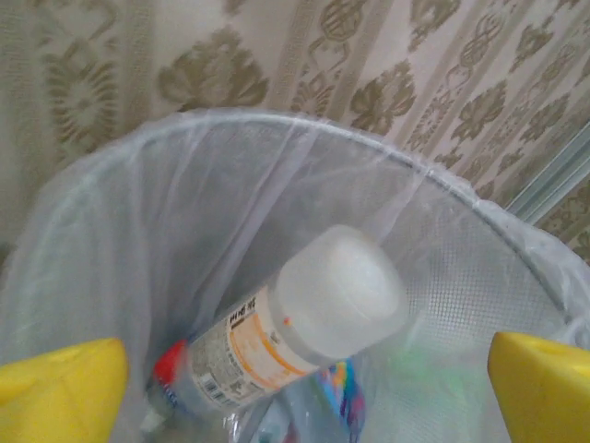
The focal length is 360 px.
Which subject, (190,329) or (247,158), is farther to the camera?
(190,329)

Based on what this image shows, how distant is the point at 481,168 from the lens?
45.5cm

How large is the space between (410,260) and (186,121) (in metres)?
0.186

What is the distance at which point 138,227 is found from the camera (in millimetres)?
194

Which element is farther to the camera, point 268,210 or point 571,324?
point 268,210

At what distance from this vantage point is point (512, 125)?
0.409m

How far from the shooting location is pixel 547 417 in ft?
0.236

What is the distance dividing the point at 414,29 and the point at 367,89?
5.0cm

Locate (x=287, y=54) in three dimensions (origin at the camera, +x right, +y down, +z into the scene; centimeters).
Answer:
(-0.7, -10.2, 21.8)

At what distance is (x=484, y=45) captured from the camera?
0.957 feet

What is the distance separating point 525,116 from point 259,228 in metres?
0.339

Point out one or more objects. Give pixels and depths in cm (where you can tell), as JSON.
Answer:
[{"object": "bag-lined bin", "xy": [277, 125], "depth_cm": 23.7}, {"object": "orange-labelled plastic bottle", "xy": [304, 314]}]

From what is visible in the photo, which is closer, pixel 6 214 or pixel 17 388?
pixel 17 388

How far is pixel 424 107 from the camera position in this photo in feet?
1.035

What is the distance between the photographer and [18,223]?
217 millimetres

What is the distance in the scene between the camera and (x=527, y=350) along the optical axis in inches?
3.07

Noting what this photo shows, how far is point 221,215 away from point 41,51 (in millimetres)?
142

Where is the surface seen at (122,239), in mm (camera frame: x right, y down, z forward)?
(-88, 9, 179)
